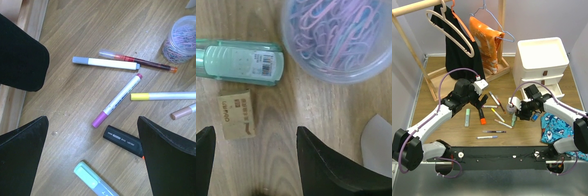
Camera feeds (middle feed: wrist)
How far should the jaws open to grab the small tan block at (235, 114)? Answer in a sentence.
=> I'd put it at 2.2 centimeters.
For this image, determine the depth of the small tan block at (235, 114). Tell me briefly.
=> Around 16.7 centimeters.
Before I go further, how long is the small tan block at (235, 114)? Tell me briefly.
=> Roughly 3.2 centimeters.
